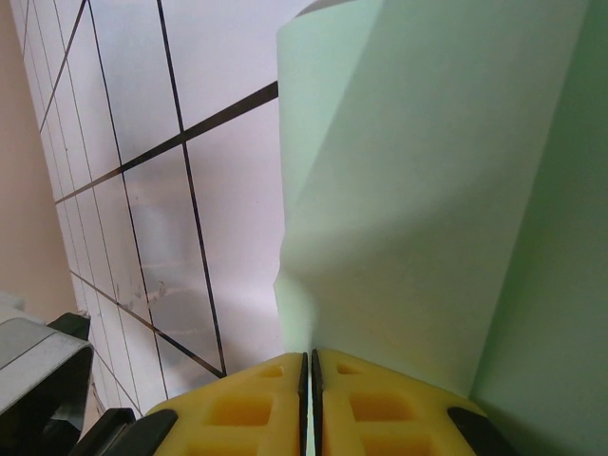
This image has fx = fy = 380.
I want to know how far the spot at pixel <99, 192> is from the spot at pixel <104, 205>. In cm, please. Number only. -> 1.2
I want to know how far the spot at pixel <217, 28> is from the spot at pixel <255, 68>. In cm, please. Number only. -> 2.4
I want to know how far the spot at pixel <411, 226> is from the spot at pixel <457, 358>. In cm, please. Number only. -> 2.6
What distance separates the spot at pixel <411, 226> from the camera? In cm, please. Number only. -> 7.0
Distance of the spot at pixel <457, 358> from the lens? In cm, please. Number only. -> 6.9
